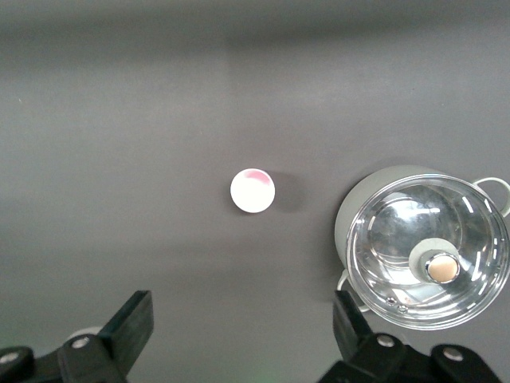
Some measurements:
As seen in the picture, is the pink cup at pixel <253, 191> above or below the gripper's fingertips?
above
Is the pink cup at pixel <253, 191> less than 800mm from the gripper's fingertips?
yes
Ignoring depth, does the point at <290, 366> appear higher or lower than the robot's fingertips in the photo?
lower
